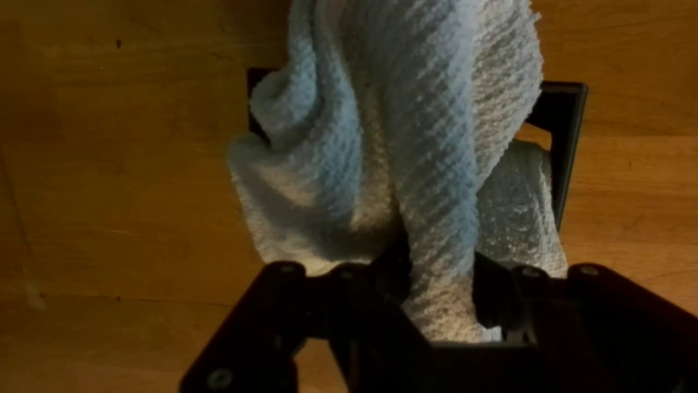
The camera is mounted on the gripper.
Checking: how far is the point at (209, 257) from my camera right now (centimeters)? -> approximately 35.6 centimeters
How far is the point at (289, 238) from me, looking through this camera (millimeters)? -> approximately 163 millimeters
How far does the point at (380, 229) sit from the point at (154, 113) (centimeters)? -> approximately 25.5 centimeters
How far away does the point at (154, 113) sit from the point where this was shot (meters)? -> approximately 0.326 meters
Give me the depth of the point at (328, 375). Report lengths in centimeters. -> approximately 36.8 centimeters
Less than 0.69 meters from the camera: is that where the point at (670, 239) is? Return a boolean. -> true
